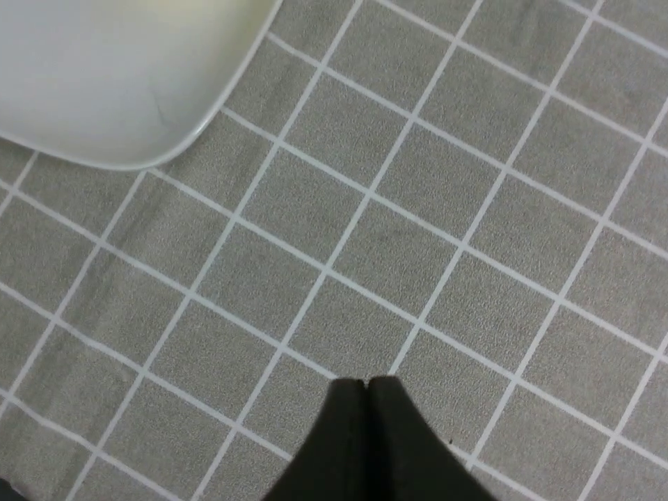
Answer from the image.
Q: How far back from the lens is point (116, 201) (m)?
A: Point (116, 201) sits about 0.296 meters away.
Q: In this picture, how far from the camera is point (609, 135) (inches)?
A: 11.5 inches.
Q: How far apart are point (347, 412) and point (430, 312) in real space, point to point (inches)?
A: 7.6 inches
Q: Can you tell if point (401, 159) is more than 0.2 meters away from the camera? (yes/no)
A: yes
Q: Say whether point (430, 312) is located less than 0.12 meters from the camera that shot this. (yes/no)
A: no
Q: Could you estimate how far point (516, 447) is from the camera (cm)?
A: I'd say 27.8 centimeters.
